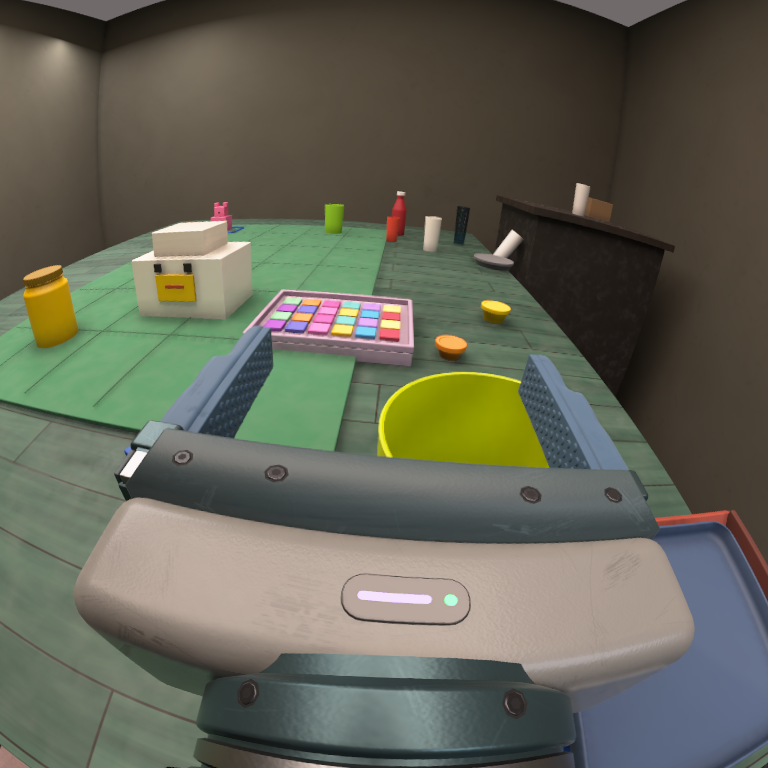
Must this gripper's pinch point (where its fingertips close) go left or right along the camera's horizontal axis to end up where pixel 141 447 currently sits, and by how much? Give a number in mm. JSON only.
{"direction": "left", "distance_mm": 69}

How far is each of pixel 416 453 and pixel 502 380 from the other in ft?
0.210

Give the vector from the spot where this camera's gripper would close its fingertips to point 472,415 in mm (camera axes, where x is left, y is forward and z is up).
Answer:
(-44, 52, -28)

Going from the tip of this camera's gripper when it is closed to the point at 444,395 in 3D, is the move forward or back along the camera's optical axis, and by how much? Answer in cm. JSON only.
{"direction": "forward", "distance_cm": 4.2}

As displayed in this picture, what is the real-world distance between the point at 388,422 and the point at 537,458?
0.093 metres

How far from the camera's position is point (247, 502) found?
0.209 feet

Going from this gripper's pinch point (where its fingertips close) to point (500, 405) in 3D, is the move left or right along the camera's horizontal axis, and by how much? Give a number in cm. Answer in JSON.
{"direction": "right", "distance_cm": 5.9}

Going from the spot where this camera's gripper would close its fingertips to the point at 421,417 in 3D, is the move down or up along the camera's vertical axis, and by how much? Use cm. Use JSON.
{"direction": "down", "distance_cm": 2.8}

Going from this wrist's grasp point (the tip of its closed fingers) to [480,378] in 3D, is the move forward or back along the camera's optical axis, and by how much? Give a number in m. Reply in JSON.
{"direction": "forward", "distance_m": 0.040}

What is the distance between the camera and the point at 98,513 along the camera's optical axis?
0.296m

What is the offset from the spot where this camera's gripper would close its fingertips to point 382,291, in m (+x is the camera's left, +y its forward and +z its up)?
(0.010, 0.746, 0.213)

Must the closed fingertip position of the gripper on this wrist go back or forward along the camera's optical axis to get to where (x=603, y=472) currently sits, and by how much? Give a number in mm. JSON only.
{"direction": "back", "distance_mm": 86}

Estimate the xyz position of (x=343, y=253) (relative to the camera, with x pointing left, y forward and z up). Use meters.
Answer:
(0.132, 1.195, 0.424)

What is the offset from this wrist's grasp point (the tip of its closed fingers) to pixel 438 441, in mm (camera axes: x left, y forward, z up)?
(-25, 59, -44)

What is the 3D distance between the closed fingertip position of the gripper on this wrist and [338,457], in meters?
0.092

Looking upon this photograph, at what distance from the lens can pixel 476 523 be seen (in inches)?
2.54

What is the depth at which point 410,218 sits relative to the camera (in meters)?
2.195

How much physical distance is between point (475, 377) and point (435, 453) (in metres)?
0.054

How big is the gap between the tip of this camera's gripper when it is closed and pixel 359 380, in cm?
39.1

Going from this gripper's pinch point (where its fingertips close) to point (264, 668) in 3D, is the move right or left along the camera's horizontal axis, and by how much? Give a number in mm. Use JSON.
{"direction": "left", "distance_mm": 23}
